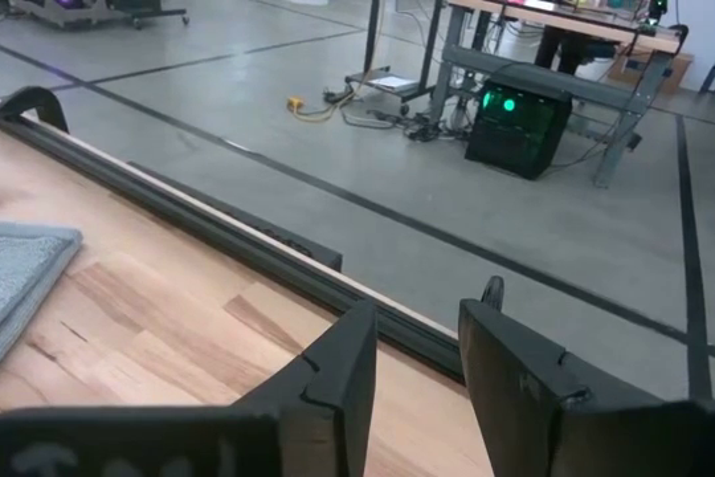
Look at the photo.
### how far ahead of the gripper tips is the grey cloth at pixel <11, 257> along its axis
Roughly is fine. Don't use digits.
Twenty centimetres.

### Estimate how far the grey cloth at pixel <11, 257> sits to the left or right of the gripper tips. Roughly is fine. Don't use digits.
Left by twenty-nine centimetres.

